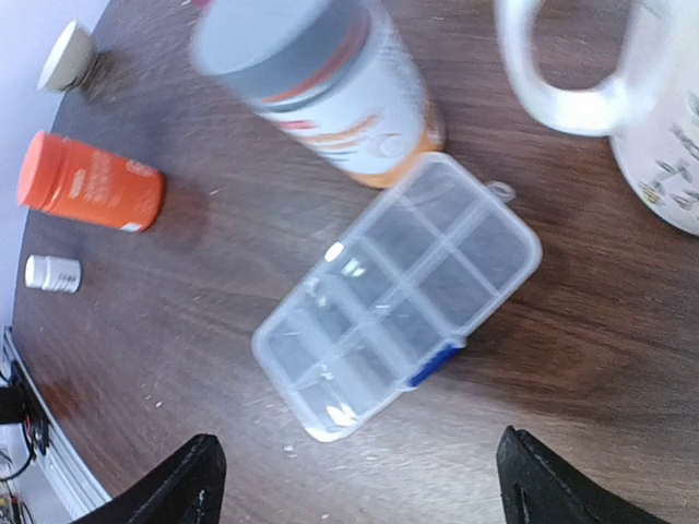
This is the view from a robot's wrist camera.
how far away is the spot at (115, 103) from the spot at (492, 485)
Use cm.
~48.6 cm

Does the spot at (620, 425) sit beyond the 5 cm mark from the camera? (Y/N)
Y

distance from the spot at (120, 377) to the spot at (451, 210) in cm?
~29.3 cm

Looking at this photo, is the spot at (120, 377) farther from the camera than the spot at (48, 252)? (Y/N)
N

